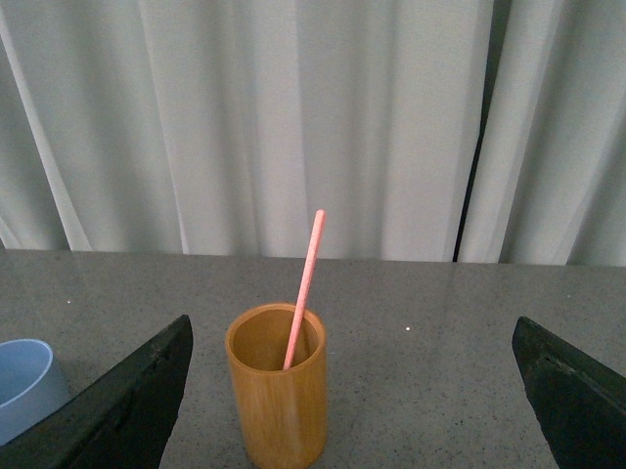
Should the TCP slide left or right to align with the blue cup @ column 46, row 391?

Left, as far as I can tell.

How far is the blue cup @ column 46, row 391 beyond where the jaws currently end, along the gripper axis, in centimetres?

13.6 cm or so.

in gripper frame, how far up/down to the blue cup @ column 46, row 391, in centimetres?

Go 19.8 cm down.

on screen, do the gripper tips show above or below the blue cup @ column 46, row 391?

The gripper tips appear above the blue cup @ column 46, row 391 in the shot.

